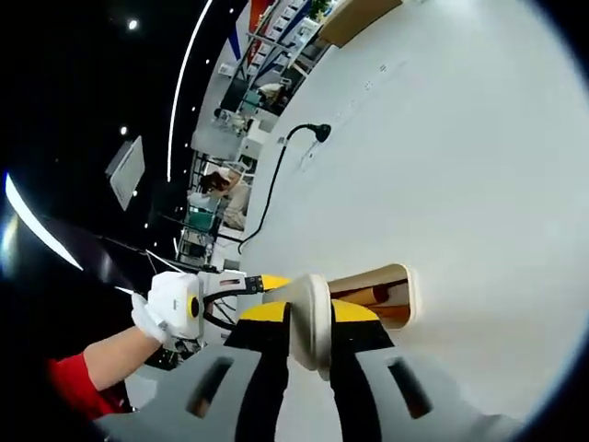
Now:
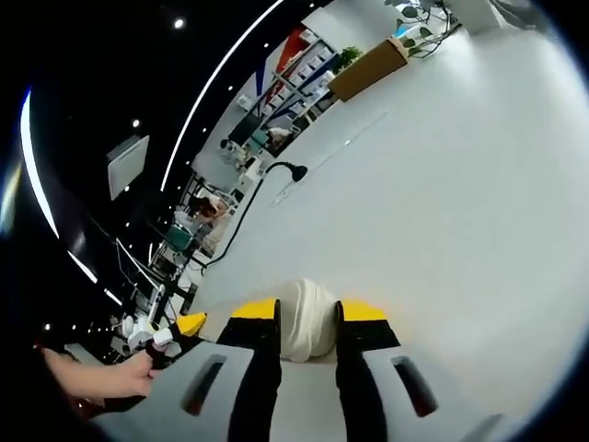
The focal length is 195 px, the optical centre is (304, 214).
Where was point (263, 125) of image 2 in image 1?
[252, 85]
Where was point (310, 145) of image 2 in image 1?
[316, 98]
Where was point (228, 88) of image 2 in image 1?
[205, 62]
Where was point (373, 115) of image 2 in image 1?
[385, 63]
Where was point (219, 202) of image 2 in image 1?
[229, 172]
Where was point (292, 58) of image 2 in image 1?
[262, 15]
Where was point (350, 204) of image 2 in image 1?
[397, 169]
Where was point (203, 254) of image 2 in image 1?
[229, 228]
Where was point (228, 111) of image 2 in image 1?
[212, 83]
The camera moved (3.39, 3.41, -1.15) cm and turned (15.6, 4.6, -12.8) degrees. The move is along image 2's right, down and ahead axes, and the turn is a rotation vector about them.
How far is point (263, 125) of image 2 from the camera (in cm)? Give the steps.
In image 1: (252, 85)
Lens distortion: too large to triangulate
Depth ≈ 541.4 cm
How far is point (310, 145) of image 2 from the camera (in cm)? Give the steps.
In image 1: (316, 98)
Lens distortion: too large to triangulate
Depth ≈ 53.4 cm
